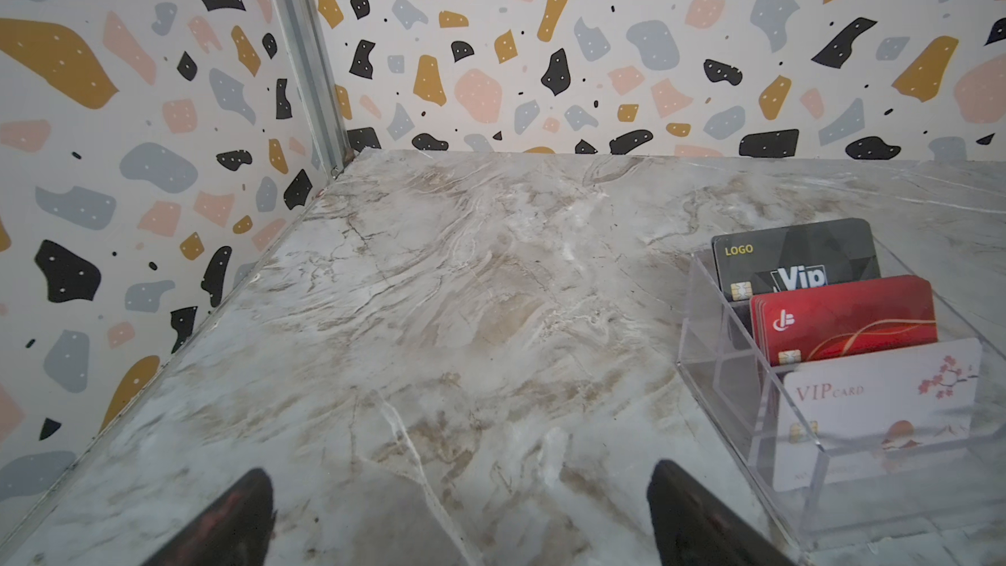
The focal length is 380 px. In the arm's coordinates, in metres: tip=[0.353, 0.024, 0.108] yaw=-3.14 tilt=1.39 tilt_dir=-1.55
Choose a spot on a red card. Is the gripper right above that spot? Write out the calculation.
Red card: at (847, 321)
Going straight down, the gripper lands: below the picture
Error right in the picture ≈ 0.184 m
Error up in the picture ≈ 0.088 m
Picture right, in the arm's axes = (cos(yaw), sin(yaw)) = (cos(-3.14), sin(-3.14)) = (-1.000, -0.002)
Picture up, in the arm's axes = (-sin(yaw), cos(yaw)) = (0.002, -1.000)
Move = error right × picture right + error up × picture up = 0.184 × (-1.000, -0.002) + 0.088 × (0.002, -1.000) = (-0.184, -0.088) m
New position = tip + move = (0.353, 0.024) + (-0.184, -0.088) = (0.169, -0.064) m
Distance to move = √((-0.184)² + (-0.088)²) = 0.204 m
Lined up (within 0.02 m)? 0.204 ≥ 0.02, so no
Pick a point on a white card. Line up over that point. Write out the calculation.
White card: at (876, 410)
Going straight down, the gripper lands: below the picture
Error right in the picture ≈ 0.179 m
Error up in the picture ≈ 0.054 m
Picture right, in the arm's axes = (cos(yaw), sin(yaw)) = (cos(-3.14), sin(-3.14)) = (-1.000, -0.002)
Picture up, in the arm's axes = (-sin(yaw), cos(yaw)) = (0.002, -1.000)
Move = error right × picture right + error up × picture up = 0.179 × (-1.000, -0.002) + 0.054 × (0.002, -1.000) = (-0.179, -0.054) m
New position = tip + move = (0.353, 0.024) + (-0.179, -0.054) = (0.174, -0.030) m
Distance to move = √((-0.179)² + (-0.054)²) = 0.187 m
Lined up already (within 0.02 m)? 0.187 ≥ 0.02, so no
